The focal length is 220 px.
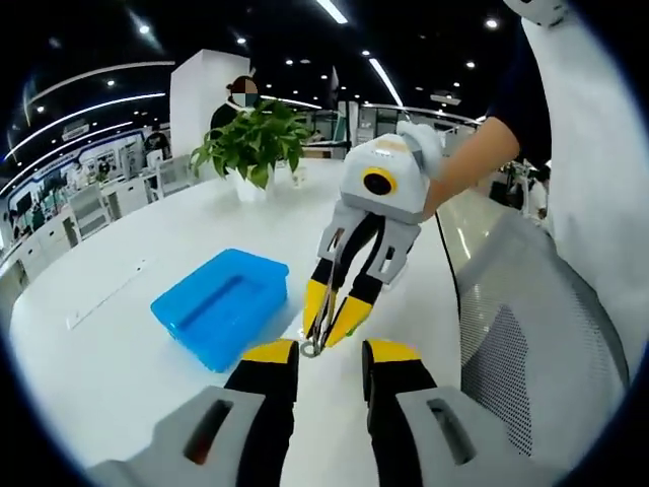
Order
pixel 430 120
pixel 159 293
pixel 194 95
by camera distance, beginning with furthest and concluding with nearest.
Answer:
pixel 430 120
pixel 194 95
pixel 159 293

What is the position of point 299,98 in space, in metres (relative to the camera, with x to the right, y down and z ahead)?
(-0.734, -3.666, 4.469)

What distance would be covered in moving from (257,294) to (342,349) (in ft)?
0.493

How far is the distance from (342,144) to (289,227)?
1640 mm

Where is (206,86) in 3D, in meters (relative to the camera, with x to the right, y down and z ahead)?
(-1.804, -2.323, 2.121)

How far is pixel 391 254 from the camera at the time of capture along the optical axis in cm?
17.9

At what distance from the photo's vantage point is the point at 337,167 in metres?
1.325

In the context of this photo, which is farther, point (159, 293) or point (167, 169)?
point (167, 169)

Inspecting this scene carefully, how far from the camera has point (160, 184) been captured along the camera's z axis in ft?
5.997

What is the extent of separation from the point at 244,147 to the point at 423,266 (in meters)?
0.553

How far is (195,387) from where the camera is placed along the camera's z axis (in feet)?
0.525

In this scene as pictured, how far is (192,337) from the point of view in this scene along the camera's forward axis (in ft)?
0.708

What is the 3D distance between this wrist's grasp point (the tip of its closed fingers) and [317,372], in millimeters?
115

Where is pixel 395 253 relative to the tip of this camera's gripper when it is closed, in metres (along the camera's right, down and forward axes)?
(0.054, -0.051, 0.061)

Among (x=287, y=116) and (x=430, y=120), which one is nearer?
(x=287, y=116)

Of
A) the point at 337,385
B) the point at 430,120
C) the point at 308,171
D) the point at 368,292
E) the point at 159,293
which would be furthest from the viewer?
the point at 430,120

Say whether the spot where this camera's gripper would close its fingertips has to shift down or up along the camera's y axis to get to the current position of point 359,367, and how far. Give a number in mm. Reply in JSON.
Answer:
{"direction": "down", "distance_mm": 76}

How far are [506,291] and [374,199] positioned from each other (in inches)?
9.38

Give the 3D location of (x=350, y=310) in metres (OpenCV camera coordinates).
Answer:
(0.017, 0.052, 0.160)

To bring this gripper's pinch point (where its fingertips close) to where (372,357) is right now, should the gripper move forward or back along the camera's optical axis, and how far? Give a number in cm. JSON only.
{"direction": "back", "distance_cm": 3.0}

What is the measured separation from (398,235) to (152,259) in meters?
0.500

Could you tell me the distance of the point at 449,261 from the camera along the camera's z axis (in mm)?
391

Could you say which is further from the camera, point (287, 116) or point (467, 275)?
point (287, 116)

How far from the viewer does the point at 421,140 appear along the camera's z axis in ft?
0.482

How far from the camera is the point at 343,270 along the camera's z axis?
0.623 feet

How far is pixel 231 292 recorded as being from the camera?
0.300 m

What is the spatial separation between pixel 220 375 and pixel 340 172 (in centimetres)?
114.7
